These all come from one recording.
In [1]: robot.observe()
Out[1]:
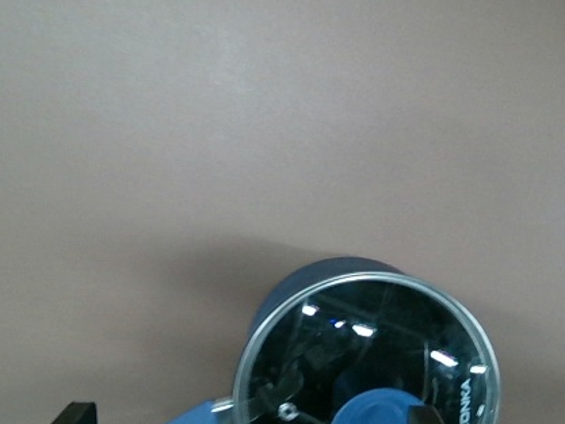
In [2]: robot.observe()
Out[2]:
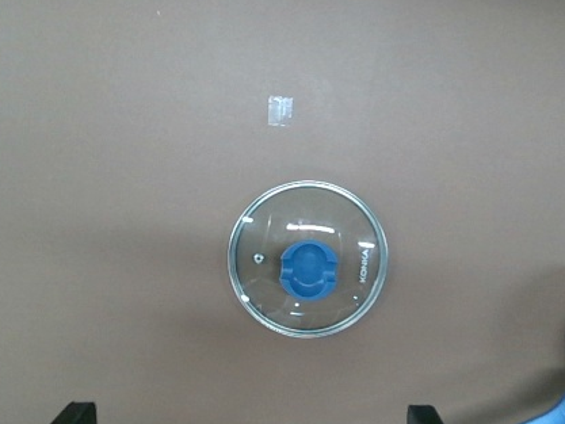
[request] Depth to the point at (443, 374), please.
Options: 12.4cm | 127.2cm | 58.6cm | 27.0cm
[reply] 58.6cm
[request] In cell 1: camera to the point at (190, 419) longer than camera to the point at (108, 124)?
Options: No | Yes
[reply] No
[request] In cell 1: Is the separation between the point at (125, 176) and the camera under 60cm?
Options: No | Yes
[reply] Yes
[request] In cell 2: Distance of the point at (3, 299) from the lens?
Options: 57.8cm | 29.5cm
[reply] 57.8cm
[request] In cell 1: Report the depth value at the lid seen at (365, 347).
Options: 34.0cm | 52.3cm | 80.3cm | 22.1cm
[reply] 34.0cm
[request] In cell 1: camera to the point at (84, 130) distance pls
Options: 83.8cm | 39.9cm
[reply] 39.9cm
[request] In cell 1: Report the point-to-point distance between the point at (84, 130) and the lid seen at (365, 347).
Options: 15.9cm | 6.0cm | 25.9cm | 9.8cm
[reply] 25.9cm
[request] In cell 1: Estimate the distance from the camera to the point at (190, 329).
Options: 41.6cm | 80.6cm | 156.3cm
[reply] 41.6cm
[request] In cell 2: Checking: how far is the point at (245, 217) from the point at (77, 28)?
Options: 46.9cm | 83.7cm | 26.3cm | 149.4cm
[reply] 26.3cm
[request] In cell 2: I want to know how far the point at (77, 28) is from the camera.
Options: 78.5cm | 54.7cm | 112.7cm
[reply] 54.7cm
